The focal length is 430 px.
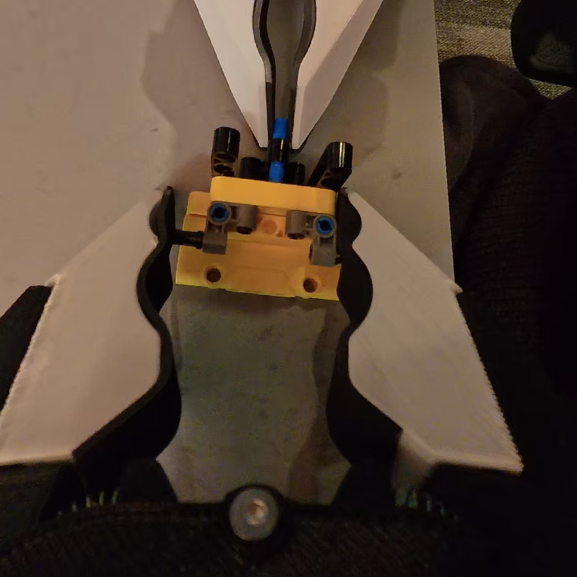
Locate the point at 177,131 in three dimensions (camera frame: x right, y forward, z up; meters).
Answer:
(-0.042, 0.150, 0.059)

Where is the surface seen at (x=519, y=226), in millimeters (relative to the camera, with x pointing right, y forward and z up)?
(101, 198, 31)

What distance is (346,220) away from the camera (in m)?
0.125

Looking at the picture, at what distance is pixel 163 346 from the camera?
0.260ft

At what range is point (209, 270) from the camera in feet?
0.450

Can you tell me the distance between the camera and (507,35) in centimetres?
105.3

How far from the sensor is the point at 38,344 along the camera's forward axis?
78 millimetres

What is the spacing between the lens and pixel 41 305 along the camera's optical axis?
8.5 centimetres

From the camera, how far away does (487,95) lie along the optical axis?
0.289 meters

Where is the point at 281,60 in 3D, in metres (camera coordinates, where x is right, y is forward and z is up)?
(-0.004, 0.161, 0.092)

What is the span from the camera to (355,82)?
0.539 ft

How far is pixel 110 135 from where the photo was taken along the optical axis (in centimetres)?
14.6

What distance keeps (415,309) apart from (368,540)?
47 mm
